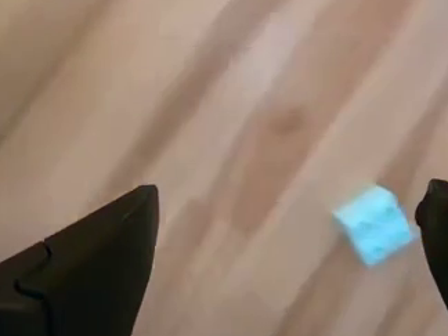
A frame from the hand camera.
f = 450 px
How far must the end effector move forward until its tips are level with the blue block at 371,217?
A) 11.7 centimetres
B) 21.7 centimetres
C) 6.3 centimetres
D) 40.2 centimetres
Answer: A
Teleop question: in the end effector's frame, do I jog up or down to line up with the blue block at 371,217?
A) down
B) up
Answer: A
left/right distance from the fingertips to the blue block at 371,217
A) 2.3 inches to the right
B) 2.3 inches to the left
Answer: A
